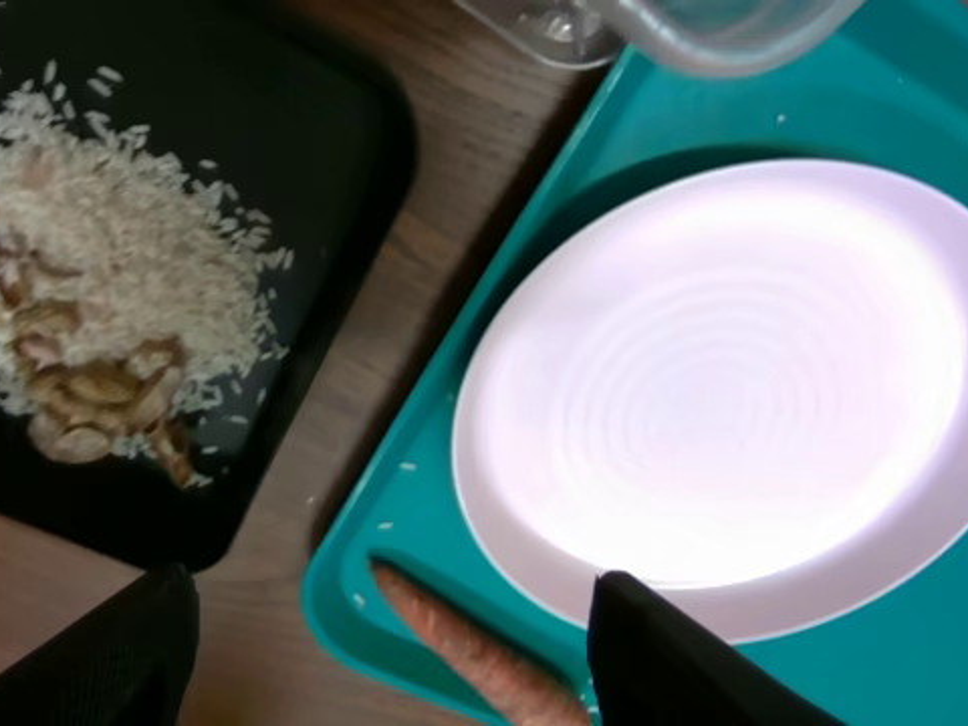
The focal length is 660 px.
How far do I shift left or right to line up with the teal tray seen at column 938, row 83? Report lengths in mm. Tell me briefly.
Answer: 155 mm to the right, more or less.
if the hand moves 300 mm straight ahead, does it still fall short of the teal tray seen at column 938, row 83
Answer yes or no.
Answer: No.
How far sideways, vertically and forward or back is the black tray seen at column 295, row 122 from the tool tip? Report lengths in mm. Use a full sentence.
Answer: Travel 30 mm to the left, 51 mm up and 141 mm forward.
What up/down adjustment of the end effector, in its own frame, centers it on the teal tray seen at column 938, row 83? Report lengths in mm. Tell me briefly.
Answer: Move 63 mm up.
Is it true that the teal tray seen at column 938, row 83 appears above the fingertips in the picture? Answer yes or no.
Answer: Yes.
